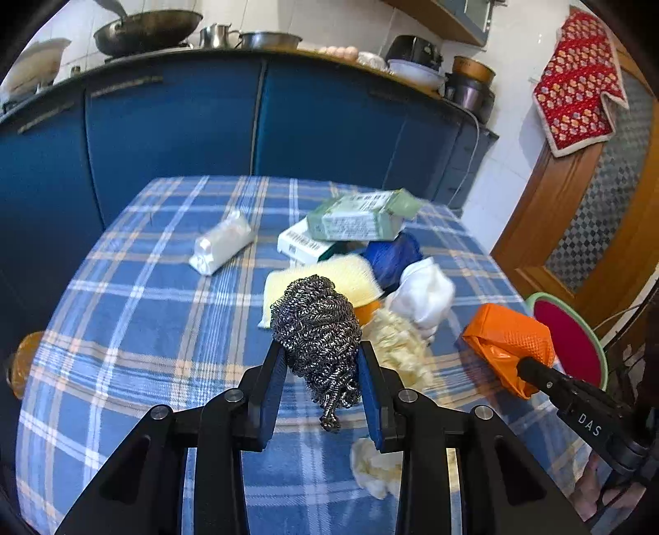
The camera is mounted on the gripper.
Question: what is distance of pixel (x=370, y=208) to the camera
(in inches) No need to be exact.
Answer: 8 in

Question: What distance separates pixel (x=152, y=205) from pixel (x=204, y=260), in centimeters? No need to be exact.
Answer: 18 cm

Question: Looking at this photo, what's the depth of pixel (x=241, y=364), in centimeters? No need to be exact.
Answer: 17 cm

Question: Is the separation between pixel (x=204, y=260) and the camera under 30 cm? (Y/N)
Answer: Y

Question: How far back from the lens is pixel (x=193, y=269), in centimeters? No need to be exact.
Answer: 22 cm

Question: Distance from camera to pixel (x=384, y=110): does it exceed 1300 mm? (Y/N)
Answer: N

